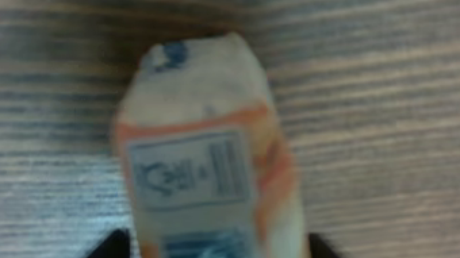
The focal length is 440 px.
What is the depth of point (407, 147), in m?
0.125
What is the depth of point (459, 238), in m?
0.135
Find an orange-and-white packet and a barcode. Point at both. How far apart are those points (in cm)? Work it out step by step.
Orange-and-white packet: at (200, 143), depth ≈ 6.4 cm
Barcode: at (188, 169), depth ≈ 6.5 cm
Offset across the image ≈ 0.4 cm
Depth offset = 6.5 - 6.4 = 0.1 cm
Straight-line distance = √(offset across the image² + depth offset²) = √(0.4² + 0.1²) = 0.4 cm
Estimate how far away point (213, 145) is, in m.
0.064
